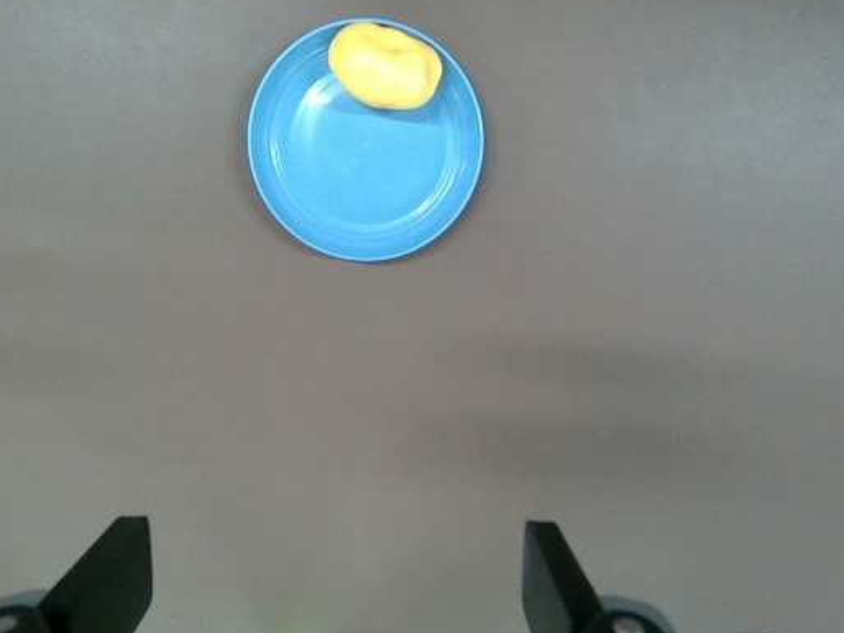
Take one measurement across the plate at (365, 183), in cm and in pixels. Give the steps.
Physical size ≈ 20.0 cm
Edges: (248, 139), (483, 139)
Size in the image = 483 - 248 = 235 px
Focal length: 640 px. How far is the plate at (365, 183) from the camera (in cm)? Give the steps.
Distance = focal length * physical size / size in the image = 640 * 20.0 / 235 = 54.5 cm
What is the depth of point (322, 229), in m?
0.564
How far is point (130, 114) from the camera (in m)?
0.552
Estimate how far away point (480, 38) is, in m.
0.540
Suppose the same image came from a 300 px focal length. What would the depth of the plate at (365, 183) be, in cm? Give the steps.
Distance = focal length * physical size / size in the image = 300 * 20.0 / 235 = 25.5 cm
